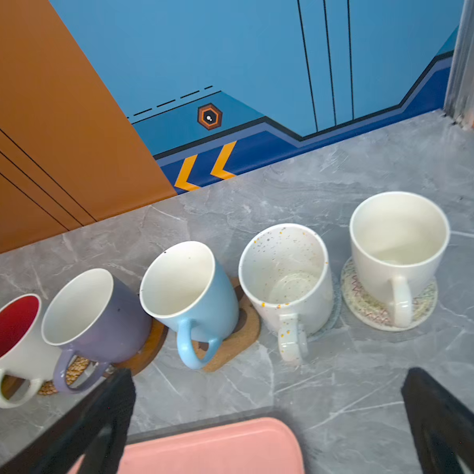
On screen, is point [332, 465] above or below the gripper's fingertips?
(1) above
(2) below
(2) below

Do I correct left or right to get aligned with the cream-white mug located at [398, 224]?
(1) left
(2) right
(2) right

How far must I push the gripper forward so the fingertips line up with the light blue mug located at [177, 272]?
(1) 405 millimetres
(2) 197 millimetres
(2) 197 millimetres

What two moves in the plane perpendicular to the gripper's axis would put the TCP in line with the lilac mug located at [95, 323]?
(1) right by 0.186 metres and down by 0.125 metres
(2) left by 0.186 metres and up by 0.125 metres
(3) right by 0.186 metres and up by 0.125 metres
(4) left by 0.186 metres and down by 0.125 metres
(4) left by 0.186 metres and down by 0.125 metres

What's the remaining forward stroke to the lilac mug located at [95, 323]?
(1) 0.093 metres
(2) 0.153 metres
(2) 0.153 metres

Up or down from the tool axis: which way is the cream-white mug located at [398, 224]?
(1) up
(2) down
(2) down

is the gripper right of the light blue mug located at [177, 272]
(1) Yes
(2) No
(1) Yes

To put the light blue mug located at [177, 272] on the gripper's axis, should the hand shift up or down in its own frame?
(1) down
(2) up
(1) down

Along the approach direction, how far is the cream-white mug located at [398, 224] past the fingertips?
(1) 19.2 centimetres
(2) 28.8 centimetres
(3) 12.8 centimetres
(1) 19.2 centimetres

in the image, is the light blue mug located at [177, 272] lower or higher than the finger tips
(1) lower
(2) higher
(2) higher

